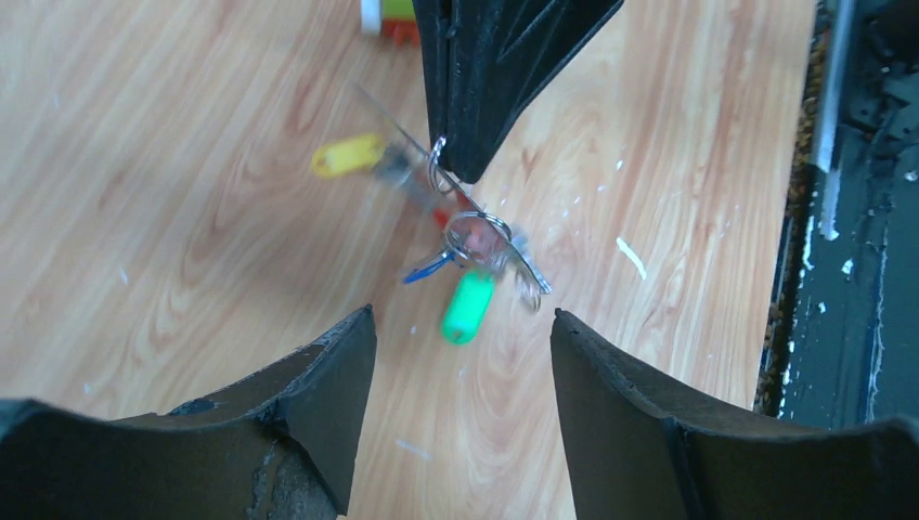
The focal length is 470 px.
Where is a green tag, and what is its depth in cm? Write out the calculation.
Pixel: (466, 306)
Opposite edges: (451, 301), (484, 315)
Size in the image = sqrt((484 - 451)^2 + (315 - 301)^2) = 36 px
Actual size ≈ 2.3 cm
Distance from the camera = focal length * actual size / size in the image = 470 * 2.3 / 36 = 30.0 cm
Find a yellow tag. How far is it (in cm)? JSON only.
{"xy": [347, 154], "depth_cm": 31.5}
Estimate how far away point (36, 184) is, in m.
0.28
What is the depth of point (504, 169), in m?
0.33
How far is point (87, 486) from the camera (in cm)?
3.9
